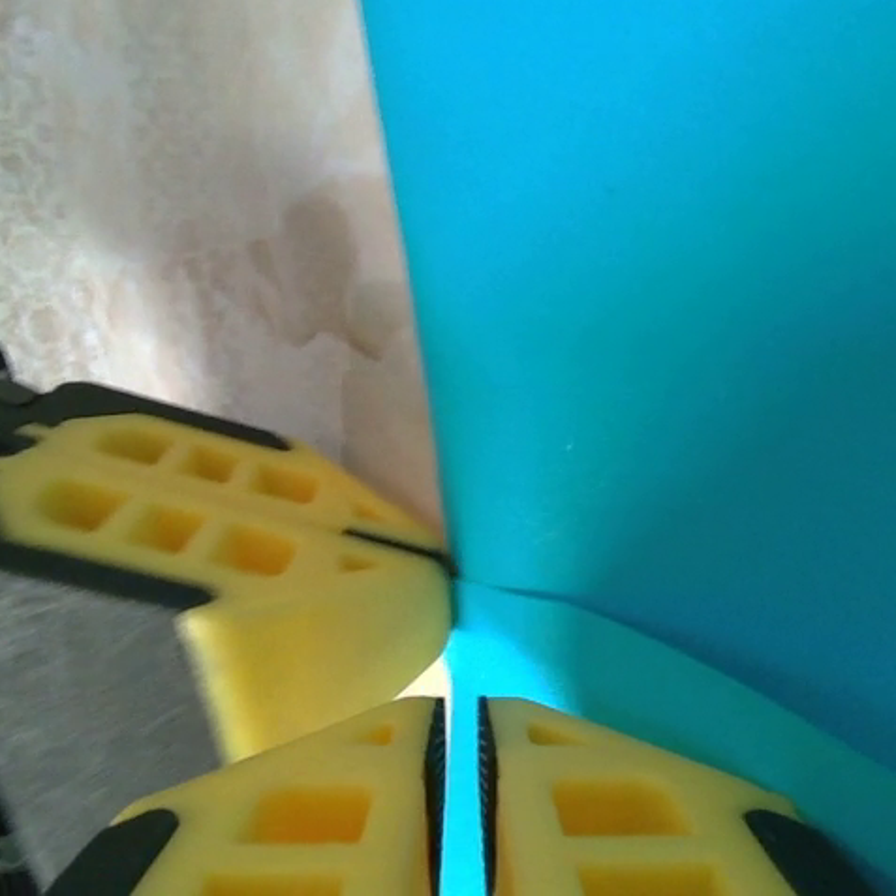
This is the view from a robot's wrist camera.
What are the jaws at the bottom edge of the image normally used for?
Gripping and holding objects
Where's the point at (741, 277) relative to the claw, left or right?
right
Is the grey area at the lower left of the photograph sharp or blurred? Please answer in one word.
Blurred
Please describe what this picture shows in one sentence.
Yellow and black gripper fingers are positioned at a smooth, bright blue, sheet-like object, with a mottled beige surface visible at the upper left.
